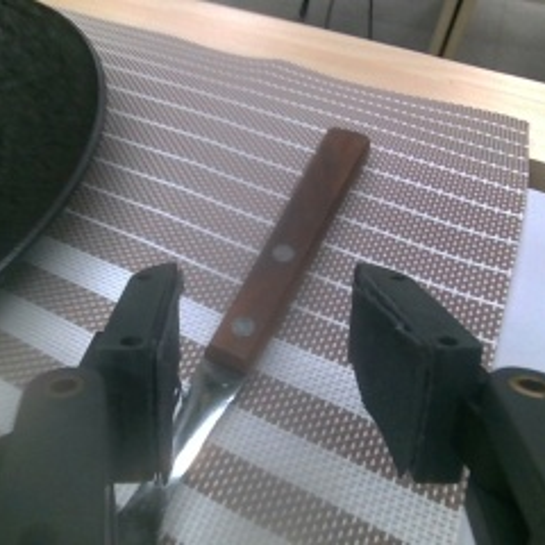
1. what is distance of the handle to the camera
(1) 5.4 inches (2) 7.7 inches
(1) 5.4 inches
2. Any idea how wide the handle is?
0.5 inches
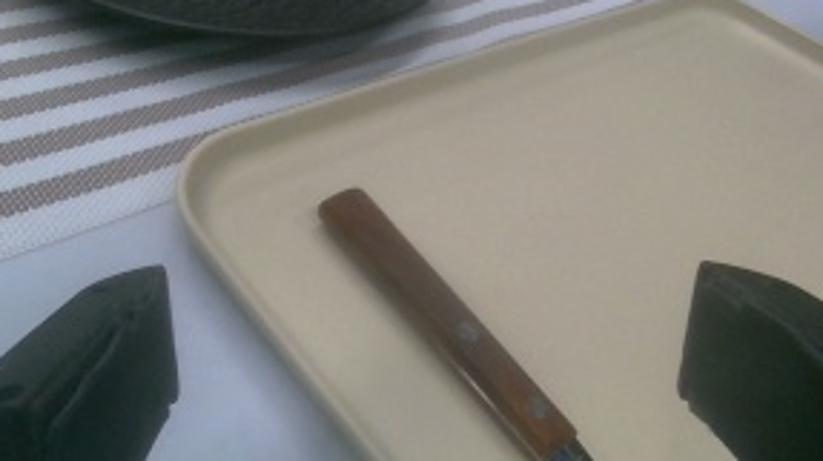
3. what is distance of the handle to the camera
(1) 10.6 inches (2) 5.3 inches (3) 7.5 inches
(3) 7.5 inches
